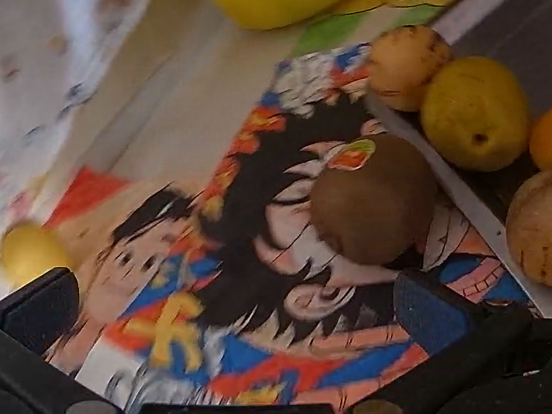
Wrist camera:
If this photo were printed on clear film and viewed from the front, would the brown kiwi be on the left or right of the loose lemon?
Answer: right
Dragging both straight at the camera, does the brown kiwi reach it before the loose lemon?
Answer: yes
After trading the spots of the loose lemon and the brown kiwi, which way would the loose lemon have moved in the picture, right or left?
Answer: right
